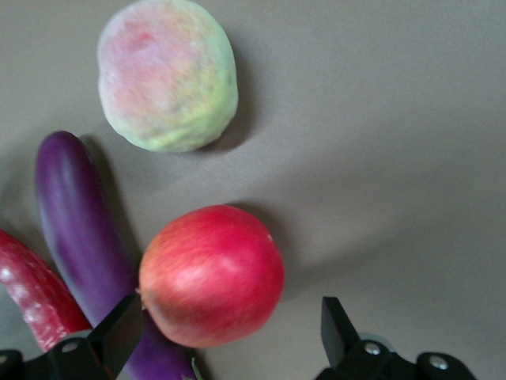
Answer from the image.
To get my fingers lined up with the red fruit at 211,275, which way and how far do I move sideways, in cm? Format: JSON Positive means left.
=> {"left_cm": 1.1}
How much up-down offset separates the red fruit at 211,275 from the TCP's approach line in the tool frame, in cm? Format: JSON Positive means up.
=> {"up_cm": 2.0}
